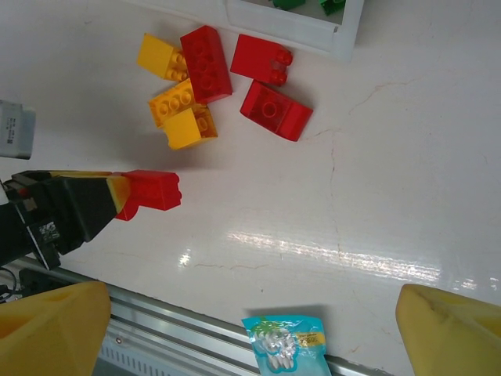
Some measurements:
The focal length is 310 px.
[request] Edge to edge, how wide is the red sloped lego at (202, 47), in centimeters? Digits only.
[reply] 3.6
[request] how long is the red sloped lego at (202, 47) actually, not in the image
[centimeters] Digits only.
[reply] 6.6
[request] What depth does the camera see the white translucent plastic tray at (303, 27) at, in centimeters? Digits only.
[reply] 22.5
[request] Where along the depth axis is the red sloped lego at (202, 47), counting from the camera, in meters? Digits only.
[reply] 0.287
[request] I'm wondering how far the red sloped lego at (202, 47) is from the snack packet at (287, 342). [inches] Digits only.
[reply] 12.0
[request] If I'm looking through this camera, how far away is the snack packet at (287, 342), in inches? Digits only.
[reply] 12.5
